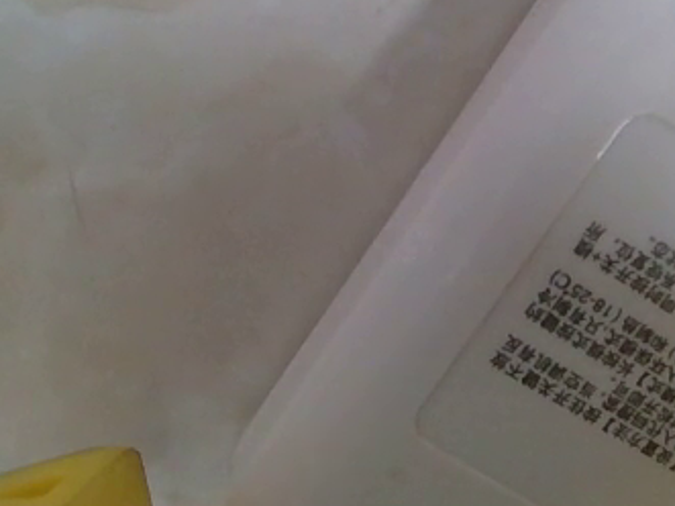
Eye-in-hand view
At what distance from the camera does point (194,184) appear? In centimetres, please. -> 9.8
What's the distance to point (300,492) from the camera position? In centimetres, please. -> 9.1
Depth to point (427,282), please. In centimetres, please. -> 8.2
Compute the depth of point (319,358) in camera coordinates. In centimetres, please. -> 9.1
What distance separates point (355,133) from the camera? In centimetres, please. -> 9.6
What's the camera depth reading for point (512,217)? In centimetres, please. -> 7.9
